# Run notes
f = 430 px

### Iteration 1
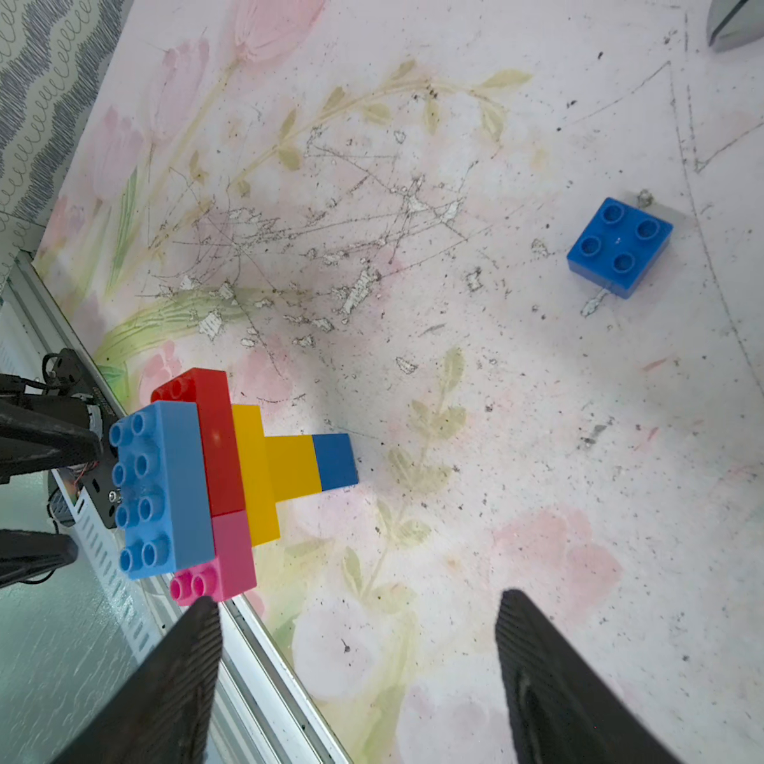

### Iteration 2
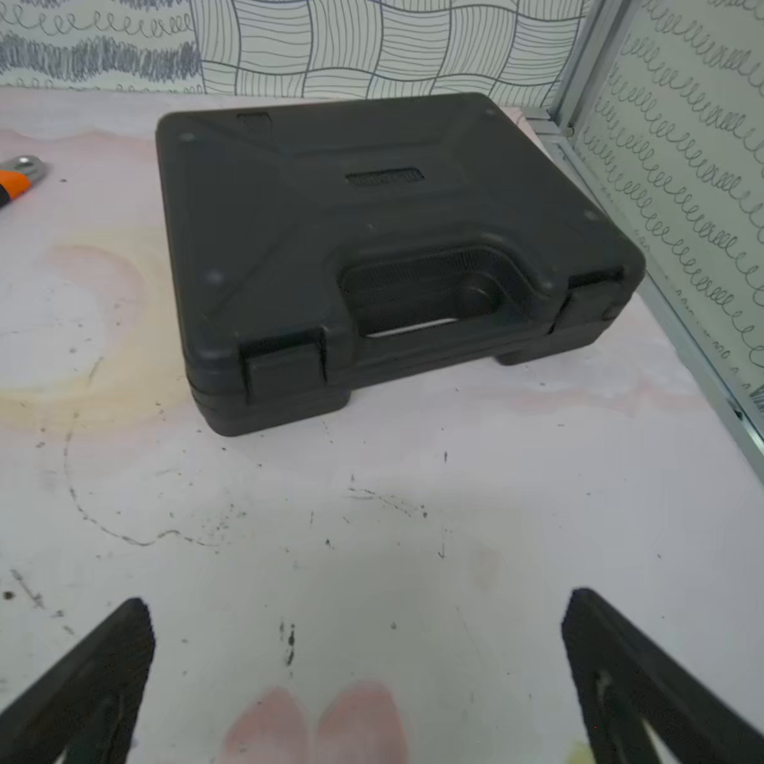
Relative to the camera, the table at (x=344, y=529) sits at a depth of 19.2 cm.
